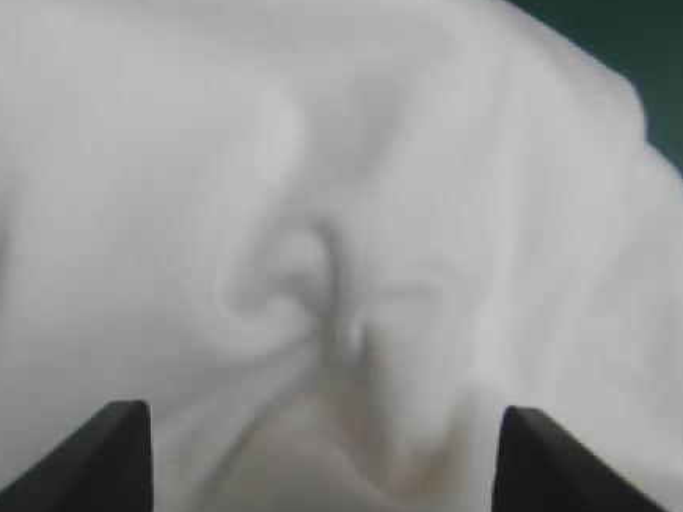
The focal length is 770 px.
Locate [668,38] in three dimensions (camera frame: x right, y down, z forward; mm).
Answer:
(94, -63, 228)

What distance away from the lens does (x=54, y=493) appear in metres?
0.09

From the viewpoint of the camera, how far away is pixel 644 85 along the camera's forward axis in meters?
0.23

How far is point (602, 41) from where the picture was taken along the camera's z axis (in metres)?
0.23

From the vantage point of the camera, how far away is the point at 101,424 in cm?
10.7

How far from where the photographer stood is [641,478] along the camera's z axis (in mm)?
202

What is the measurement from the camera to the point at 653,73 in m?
0.23

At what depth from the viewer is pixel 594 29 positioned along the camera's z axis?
229mm

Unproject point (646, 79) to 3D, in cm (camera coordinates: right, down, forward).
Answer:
(8.7, -5.0, 22.6)

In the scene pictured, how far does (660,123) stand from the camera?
0.734 ft

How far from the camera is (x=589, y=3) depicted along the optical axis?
0.23 meters
